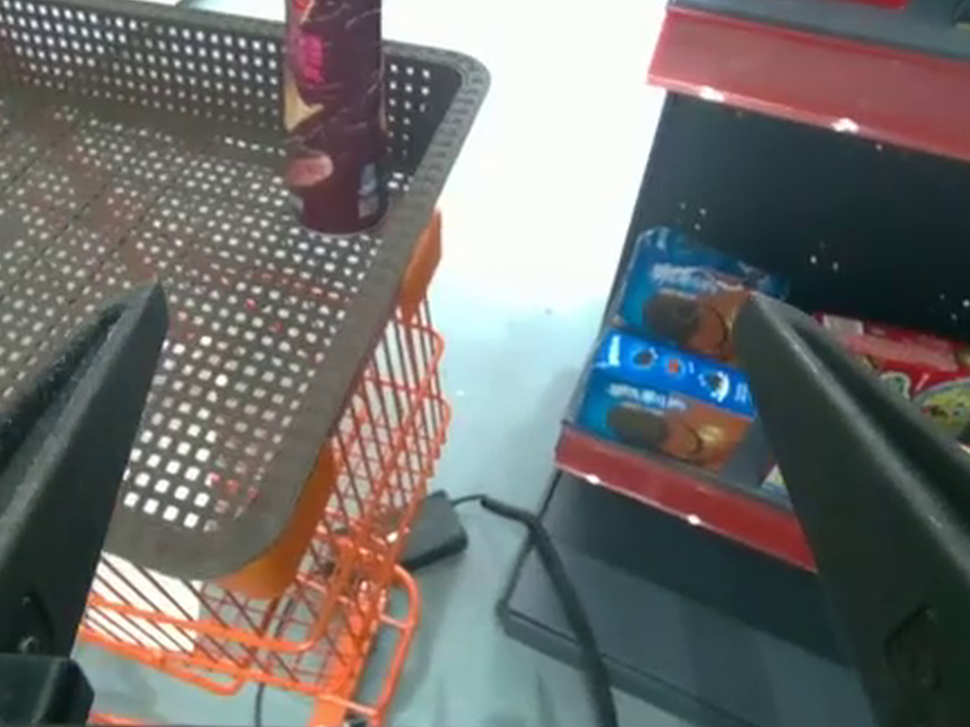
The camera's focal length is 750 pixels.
Please tell me how long the blue box located at (x=667, y=402) is. (Unit: inches) No need to be exact. Digits only.
Answer: 6
Camera-to-blue box located at (x=667, y=402) range? (Unit: inches) No need to be exact. Digits only.
Answer: 27
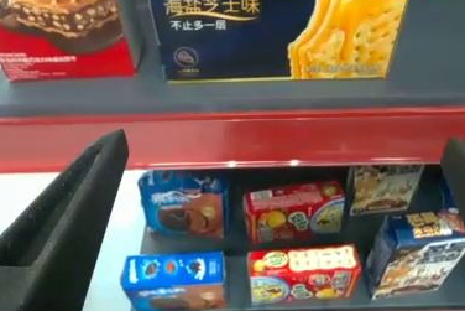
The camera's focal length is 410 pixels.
Please tell me how long the orange box located at (x=299, y=273) is. (Unit: inches) No need to be exact. Digits only.
Answer: 6
Camera-to-dark blue cracker box located at (x=171, y=283) range? (Unit: inches) No need to be exact. Digits only.
Answer: 23
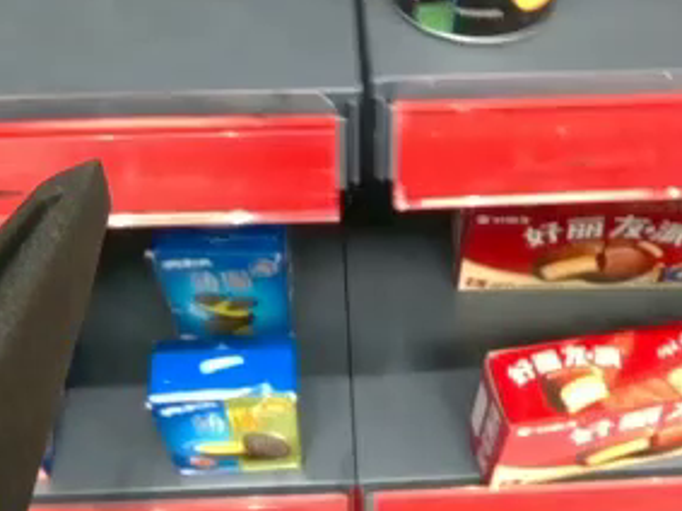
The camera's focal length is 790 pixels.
Camera-to-dark blue cracker box located at (x=222, y=384) range? (Unit: inches) No need to be exact. Digits only.
Answer: 21
